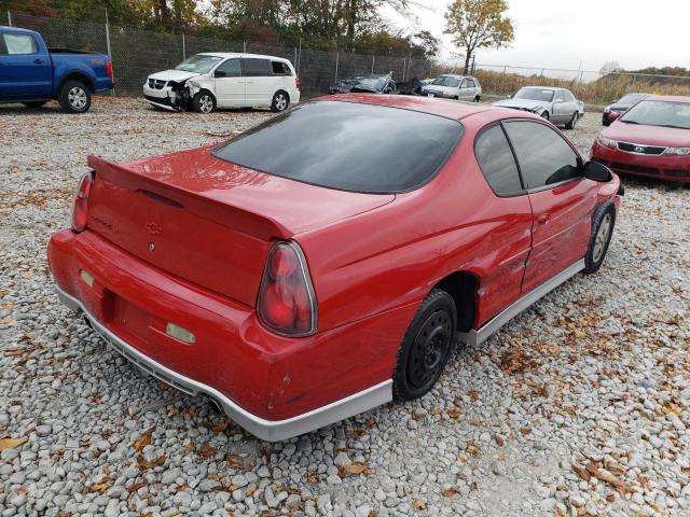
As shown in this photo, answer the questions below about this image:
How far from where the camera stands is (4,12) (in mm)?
16625

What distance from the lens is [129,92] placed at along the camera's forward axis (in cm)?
1789

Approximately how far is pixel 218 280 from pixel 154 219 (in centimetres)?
46

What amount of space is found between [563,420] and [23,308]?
3.48m

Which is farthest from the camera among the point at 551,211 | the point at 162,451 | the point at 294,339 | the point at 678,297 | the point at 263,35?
the point at 263,35

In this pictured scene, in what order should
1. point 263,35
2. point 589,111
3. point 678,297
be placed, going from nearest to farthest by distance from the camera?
point 678,297 < point 263,35 < point 589,111

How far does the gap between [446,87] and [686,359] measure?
18548 millimetres

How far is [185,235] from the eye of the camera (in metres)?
2.27

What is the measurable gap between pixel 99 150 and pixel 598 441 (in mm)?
8401

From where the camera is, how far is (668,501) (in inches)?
96.3

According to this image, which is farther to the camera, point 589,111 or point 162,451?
point 589,111

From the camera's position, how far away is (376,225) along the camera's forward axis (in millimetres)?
2326

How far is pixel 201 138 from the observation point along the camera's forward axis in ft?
34.1

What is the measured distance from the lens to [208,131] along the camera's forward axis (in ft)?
37.3

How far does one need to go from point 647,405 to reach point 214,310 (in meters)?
2.61

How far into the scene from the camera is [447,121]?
316cm

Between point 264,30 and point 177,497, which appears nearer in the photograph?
point 177,497

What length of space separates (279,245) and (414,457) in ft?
4.20

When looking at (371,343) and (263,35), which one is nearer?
(371,343)

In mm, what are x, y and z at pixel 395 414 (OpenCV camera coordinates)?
(268, 833, 2842)

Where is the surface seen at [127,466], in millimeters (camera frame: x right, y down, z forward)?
(-960, 922, 2348)

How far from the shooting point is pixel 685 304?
457 centimetres

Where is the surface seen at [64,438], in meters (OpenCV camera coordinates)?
(-1.31, 0.84, 2.47)
